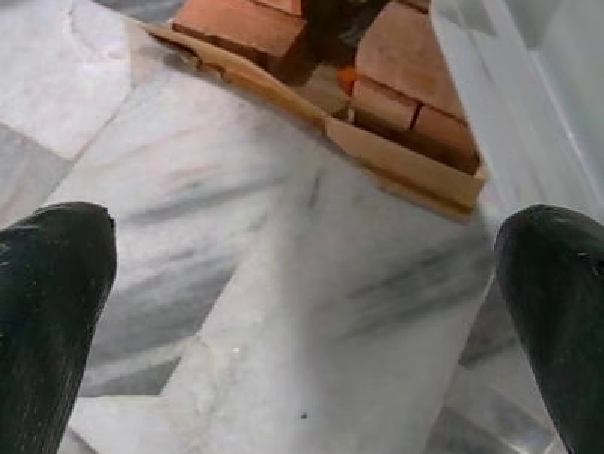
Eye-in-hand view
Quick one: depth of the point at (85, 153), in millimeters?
918 millimeters
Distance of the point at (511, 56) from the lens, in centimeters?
52.6 centimeters
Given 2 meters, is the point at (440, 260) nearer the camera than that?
yes
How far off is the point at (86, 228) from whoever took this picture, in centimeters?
8.9 centimeters
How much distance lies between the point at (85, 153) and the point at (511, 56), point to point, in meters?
0.644 meters
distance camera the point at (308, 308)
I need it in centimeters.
81.4 centimeters
